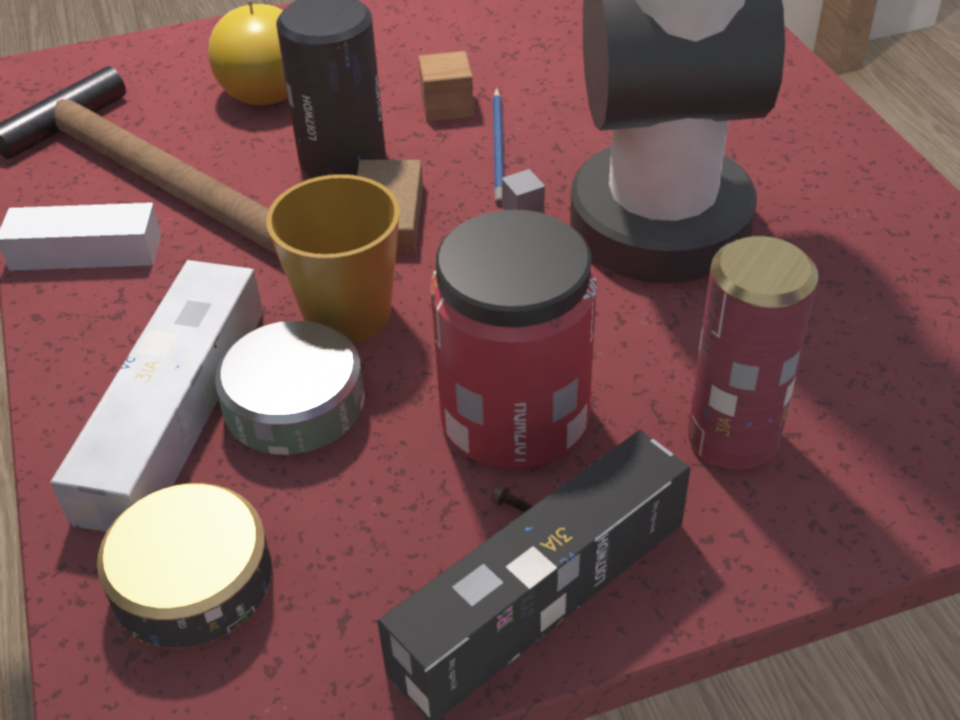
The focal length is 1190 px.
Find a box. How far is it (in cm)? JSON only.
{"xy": [532, 574], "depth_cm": 57.1}
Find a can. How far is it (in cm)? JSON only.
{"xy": [332, 84], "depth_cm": 81.6}
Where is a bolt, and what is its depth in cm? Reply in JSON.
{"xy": [509, 499], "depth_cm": 65.7}
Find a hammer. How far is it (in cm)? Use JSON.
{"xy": [129, 151], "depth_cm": 87.8}
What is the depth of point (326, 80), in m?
0.81
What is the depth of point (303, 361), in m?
0.70
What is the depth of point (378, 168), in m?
0.85
